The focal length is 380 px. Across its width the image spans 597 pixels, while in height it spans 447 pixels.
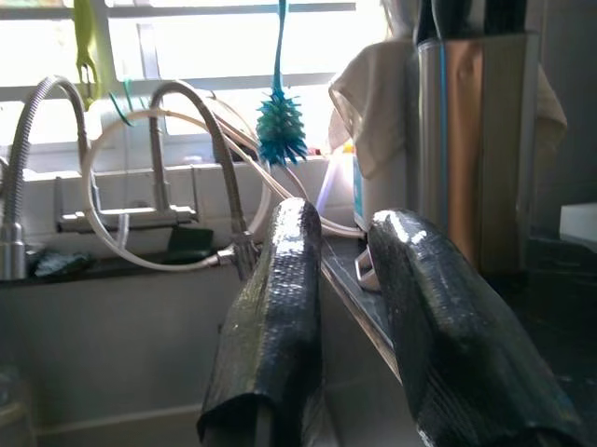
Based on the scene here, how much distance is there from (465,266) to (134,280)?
51.6 centimetres

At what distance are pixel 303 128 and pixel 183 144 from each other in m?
0.277

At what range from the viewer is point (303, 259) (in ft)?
0.228

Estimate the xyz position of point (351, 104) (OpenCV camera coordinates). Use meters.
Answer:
(0.065, -0.145, 0.474)

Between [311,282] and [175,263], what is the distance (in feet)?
1.573

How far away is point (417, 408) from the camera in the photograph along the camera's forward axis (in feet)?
0.212

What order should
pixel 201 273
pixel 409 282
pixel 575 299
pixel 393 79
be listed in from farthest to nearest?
1. pixel 201 273
2. pixel 393 79
3. pixel 575 299
4. pixel 409 282

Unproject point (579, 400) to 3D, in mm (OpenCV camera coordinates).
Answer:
(154, 100, 205)

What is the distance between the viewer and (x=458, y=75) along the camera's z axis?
1.177 feet

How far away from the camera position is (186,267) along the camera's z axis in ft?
1.641

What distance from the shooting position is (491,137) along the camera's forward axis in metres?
0.356

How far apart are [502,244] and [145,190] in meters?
0.463

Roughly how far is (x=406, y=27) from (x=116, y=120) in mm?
381

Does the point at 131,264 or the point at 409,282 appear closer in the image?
the point at 409,282

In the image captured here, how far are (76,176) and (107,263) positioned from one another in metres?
0.132

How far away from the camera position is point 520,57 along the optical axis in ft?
1.141

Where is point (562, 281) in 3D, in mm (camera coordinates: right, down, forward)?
(256, 61, 361)

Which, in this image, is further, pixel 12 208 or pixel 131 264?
pixel 131 264

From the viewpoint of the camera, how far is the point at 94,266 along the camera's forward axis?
516mm

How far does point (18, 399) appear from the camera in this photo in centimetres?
46.6

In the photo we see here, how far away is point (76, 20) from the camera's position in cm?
49.9

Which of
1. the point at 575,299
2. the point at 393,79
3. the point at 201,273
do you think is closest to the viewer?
the point at 575,299
